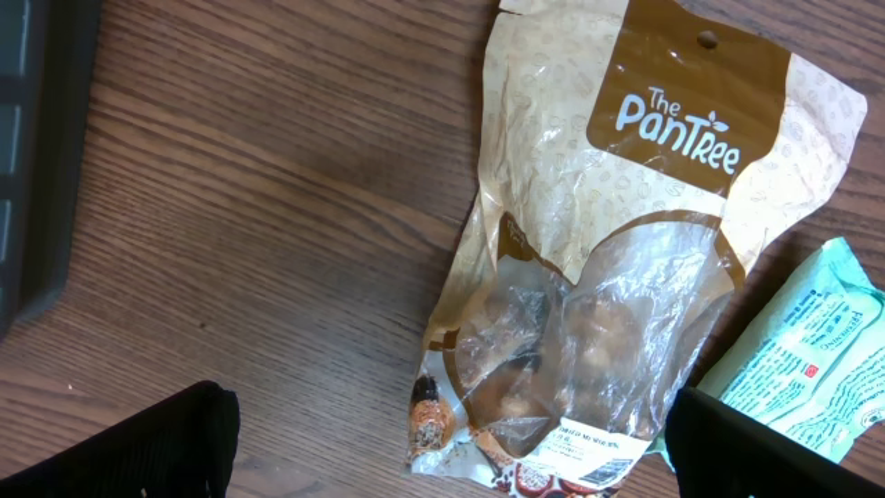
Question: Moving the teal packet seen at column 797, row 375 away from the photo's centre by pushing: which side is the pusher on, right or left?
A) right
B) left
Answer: B

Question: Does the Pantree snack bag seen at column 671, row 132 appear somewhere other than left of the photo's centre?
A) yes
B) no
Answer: A

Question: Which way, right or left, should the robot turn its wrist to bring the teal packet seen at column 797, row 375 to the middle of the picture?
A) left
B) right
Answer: B

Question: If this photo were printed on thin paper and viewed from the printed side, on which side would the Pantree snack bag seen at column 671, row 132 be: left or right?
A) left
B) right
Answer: B

